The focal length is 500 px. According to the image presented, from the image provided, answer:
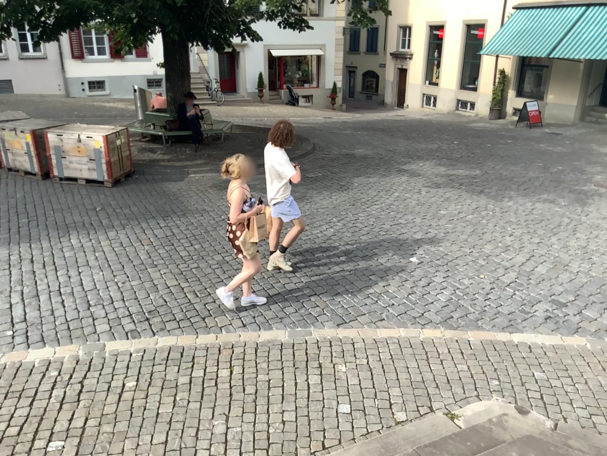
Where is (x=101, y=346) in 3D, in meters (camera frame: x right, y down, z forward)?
(-1.83, 1.10, 4.68)

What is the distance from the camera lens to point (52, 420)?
12.1ft

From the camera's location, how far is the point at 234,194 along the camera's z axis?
497 cm

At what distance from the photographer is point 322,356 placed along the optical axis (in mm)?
4539

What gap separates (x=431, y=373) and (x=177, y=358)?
2.26 metres

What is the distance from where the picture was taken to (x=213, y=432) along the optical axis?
3.63m

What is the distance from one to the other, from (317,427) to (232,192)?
7.70 ft

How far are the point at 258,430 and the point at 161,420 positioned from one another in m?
0.73

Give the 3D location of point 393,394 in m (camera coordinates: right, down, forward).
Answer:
(0.77, 1.34, 4.05)

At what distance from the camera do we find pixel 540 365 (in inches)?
179

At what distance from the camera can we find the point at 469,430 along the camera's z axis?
11.2 feet

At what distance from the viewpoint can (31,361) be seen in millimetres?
4410

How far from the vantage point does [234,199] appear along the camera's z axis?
4.99 m

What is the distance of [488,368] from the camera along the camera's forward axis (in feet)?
14.7

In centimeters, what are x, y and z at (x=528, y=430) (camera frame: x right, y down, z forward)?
(159, 139, 346)
